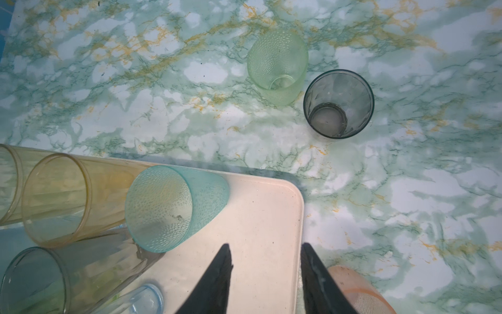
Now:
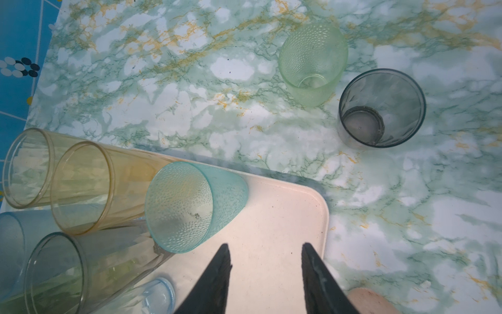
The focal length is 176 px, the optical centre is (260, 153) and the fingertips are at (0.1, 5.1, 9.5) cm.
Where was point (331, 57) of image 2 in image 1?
[296, 59]
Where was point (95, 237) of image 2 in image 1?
[74, 248]
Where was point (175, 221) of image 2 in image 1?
[157, 224]
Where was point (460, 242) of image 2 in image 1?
[413, 215]
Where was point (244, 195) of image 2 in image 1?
[225, 193]
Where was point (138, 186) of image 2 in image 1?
[116, 193]
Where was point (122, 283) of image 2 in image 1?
[106, 290]
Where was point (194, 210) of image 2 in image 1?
[176, 212]
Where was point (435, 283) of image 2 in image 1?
[395, 252]
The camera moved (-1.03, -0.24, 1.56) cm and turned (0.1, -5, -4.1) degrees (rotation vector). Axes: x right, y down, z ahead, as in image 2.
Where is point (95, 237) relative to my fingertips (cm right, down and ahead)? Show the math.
Same point in image 1: (74, 248)
Lens distortion: small
Corrected for the turn = (74, 248) rotated by (-0.1, 5, 4.1) degrees = (98, 229)
Disparity in y = 229 - 237 = -8 px, too small to triangulate
Depth by eye ~ 17.7 cm
Right of the camera ~ -16.7 cm
Down from the camera ~ 7.9 cm
Offset = (right, down, depth) - fingertips = (-16.7, 7.9, 17.7) - (0.1, 5.1, 9.5) = (-16.8, 2.8, 8.2) cm
Between the fingers? no
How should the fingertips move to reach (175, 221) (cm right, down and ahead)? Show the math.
Same point in image 1: (157, 224)
Lens distortion: small
Corrected for the turn = (157, 224) rotated by (-0.1, 5, 4.1) degrees = (172, 214)
Disparity in y = 214 - 221 = -7 px, too small to triangulate
Depth by eye ~ 16.7 cm
Right of the camera ~ -8.1 cm
Down from the camera ~ 6.1 cm
Offset = (right, down, depth) - fingertips = (-8.1, 6.1, 16.7) - (0.1, 5.1, 9.5) = (-8.2, 1.0, 7.2) cm
Between the fingers? no
